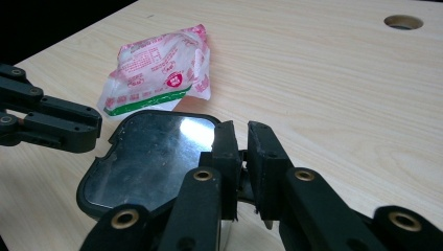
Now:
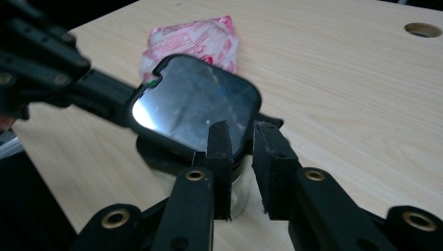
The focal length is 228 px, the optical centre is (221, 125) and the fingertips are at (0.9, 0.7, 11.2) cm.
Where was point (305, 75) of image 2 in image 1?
[285, 82]
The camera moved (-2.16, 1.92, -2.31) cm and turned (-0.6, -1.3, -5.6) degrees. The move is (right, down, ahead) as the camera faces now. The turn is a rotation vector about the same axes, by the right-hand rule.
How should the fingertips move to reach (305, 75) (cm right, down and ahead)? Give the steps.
In image 1: (285, 82)
Lens distortion: small
Corrected for the turn = (285, 82) rotated by (0.6, 1.3, 5.6) degrees = (295, 86)
Shift in y = 86 - 75 = 11 px
Pixels from centre = 86 - 125 = -39 px
Depth = (focal length × move down - pixels from centre × move ahead) / shift = (228 × 1.92 - (-39) × (-2.31)) / 11 = (437.76 - 90.09) / 11 = 347.67 / 11 = 31.6 cm
Right of the camera ≈ 11.8 cm
Down from the camera ≈ -6.9 cm
Offset = (right, down, depth) - fingertips = (11.8, -6.9, 31.6) - (0.9, 0.7, 11.2) = (10.9, -7.6, 20.4) cm
Is that point where the fingertips would close? no
